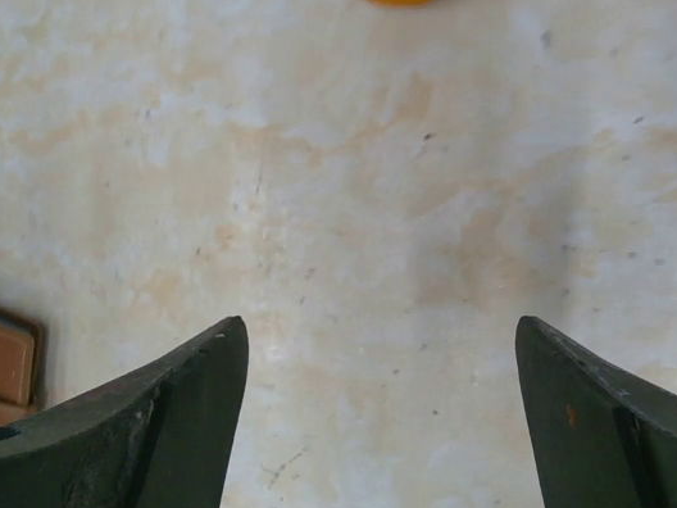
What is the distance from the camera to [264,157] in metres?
0.265

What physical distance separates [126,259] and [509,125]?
0.680ft

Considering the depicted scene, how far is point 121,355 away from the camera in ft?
1.031

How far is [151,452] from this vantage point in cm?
9.1

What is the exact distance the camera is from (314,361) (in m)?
0.267

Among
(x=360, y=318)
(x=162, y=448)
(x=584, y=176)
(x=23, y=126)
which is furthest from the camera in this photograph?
(x=23, y=126)

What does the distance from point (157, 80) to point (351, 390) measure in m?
0.179

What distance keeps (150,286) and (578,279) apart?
0.212 meters

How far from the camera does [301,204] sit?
0.260m

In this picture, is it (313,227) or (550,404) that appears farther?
(313,227)

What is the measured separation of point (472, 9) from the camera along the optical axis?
0.719 ft

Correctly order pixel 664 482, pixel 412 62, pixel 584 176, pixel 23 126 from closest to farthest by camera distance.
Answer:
pixel 664 482 → pixel 584 176 → pixel 412 62 → pixel 23 126

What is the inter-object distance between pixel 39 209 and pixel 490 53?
0.256 m

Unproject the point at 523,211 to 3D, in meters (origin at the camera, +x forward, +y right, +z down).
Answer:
(0.220, 0.076, -0.018)

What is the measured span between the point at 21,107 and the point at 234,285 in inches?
6.35

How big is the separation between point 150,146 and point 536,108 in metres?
0.189

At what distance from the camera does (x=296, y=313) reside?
10.54 inches

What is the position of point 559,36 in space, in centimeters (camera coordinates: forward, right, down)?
(20.7, 8.6, -8.5)

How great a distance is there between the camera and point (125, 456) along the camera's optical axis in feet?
0.271

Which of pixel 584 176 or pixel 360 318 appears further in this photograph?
pixel 360 318

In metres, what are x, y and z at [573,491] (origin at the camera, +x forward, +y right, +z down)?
(0.100, 0.044, 0.045)

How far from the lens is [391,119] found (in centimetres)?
23.8

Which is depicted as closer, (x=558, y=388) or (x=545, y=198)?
(x=558, y=388)
